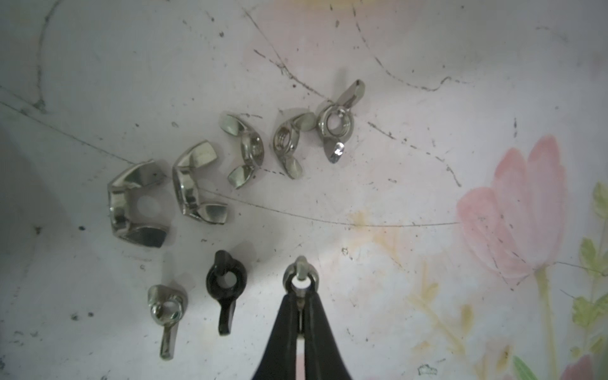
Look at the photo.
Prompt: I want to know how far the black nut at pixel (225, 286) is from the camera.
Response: Around 11.4 centimetres.

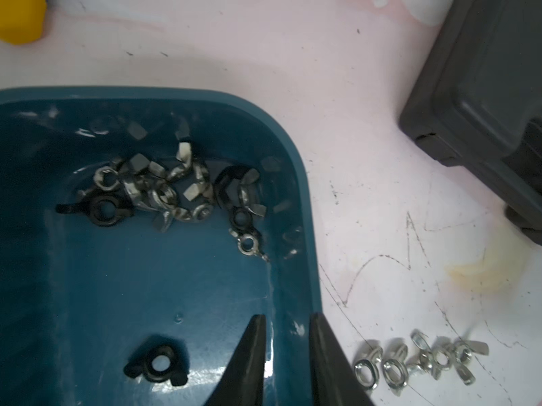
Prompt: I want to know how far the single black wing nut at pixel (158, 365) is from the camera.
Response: Around 15.9 centimetres.

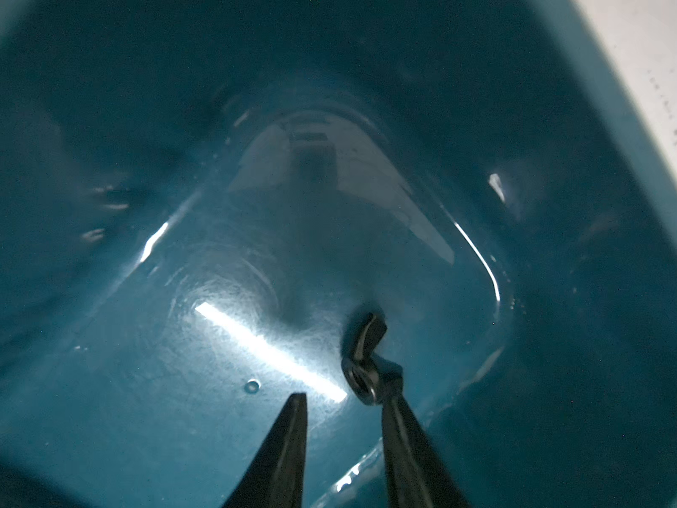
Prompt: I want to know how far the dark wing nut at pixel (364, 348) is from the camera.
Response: Around 11.8 centimetres.

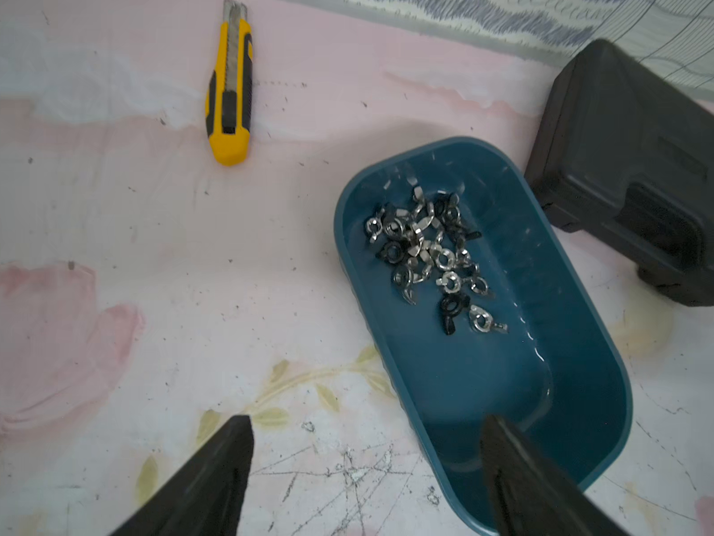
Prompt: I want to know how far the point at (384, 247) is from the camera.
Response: Around 26.6 centimetres.

